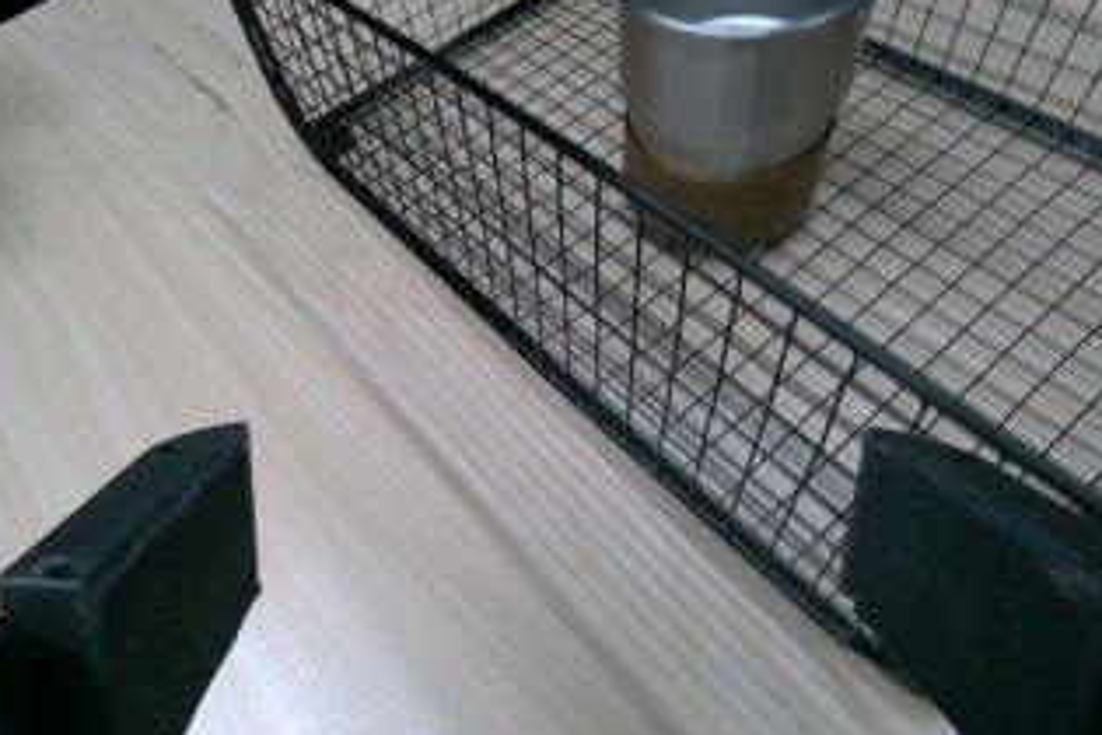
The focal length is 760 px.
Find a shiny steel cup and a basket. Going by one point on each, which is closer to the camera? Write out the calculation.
Shiny steel cup: at (736, 50), depth ≈ 20.1 cm
Basket: at (977, 309), depth ≈ 24.6 cm
Compare the depths: 20.1 < 24.6
Answer: shiny steel cup
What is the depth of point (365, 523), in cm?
24.2
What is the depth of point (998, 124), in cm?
28.8
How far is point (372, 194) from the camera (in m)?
0.316
